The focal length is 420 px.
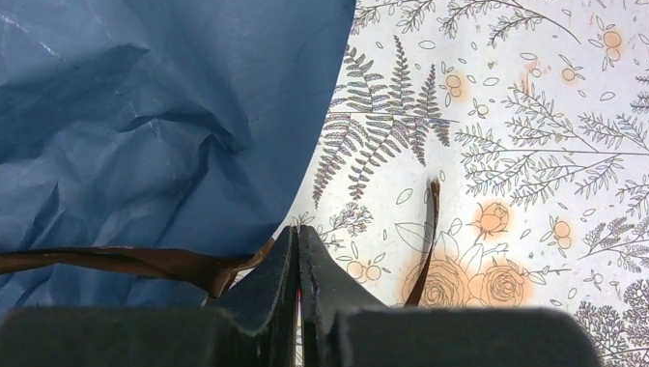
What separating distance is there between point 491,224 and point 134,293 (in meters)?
0.19

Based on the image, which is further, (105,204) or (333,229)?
(333,229)

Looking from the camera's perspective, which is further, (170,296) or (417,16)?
(417,16)

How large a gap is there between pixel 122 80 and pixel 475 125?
0.20m

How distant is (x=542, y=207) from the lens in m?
0.25

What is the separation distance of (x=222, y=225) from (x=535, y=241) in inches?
7.43

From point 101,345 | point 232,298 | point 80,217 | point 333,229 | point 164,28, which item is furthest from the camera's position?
point 333,229

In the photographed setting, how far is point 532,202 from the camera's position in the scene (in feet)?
0.83

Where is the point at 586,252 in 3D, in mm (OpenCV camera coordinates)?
(156, 41, 256)

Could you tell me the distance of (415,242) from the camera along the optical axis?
23.6 centimetres

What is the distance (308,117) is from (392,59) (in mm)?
109

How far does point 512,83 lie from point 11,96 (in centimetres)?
25.3

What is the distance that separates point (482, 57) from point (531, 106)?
1.68 inches

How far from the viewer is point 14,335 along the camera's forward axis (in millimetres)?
31

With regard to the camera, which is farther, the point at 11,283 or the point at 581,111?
the point at 581,111

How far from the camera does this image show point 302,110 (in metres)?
0.16

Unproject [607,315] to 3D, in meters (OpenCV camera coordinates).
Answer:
(0.168, 0.078, 0.254)

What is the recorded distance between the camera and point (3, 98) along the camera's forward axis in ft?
0.39

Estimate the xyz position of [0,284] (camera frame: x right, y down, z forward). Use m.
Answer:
(-0.116, 0.036, 0.142)

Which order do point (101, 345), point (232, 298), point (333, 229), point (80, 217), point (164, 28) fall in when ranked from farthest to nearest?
point (333, 229) → point (80, 217) → point (164, 28) → point (232, 298) → point (101, 345)

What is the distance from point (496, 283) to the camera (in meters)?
0.24

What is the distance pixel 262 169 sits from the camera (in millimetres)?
158

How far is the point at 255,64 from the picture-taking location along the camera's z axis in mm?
144
